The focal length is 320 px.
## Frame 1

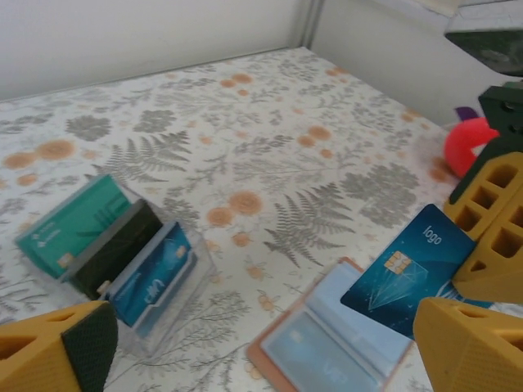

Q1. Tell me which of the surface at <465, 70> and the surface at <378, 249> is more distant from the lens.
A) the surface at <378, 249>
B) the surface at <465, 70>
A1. B)

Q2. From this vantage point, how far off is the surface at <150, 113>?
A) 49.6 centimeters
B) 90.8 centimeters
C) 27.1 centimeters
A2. A)

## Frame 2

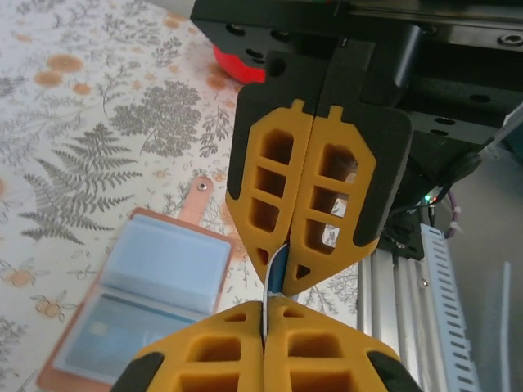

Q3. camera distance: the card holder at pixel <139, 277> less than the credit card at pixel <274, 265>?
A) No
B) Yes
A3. A)

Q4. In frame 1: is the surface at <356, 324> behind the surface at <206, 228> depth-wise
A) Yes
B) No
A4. B)

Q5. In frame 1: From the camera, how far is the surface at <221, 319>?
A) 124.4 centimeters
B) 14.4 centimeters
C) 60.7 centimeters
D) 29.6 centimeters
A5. D)

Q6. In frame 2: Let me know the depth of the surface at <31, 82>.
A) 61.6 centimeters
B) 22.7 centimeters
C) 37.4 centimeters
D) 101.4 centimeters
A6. C)

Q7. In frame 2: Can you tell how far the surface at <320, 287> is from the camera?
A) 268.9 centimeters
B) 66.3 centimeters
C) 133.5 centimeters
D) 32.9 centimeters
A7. D)

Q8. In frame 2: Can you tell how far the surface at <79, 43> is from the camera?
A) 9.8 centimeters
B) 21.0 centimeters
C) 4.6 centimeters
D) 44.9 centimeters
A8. D)

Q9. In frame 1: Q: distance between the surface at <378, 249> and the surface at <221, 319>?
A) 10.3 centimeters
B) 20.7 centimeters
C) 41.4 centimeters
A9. B)

